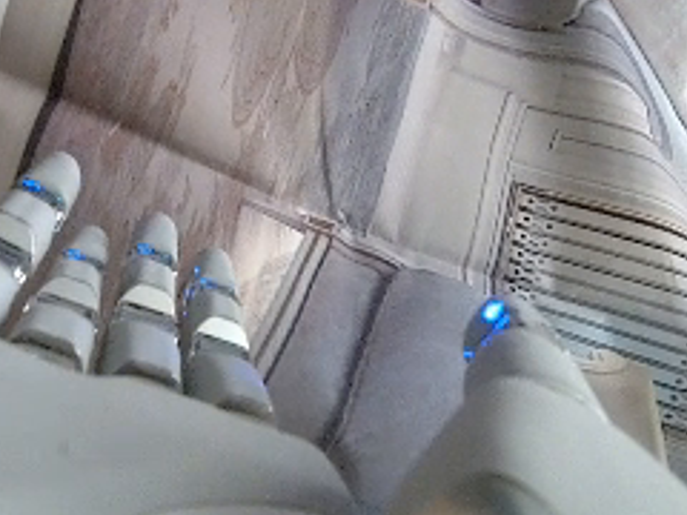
1. Range to the point at (665,233)?
20.9 inches or so.
2. Range to the point at (244,190)?
17.5 inches or so.
3. Range to the point at (479,135)?
20.5 inches or so.
4. Range to the point at (468,38)?
20.4 inches or so.
5. Range to the point at (58,50)?
14.9 inches or so.
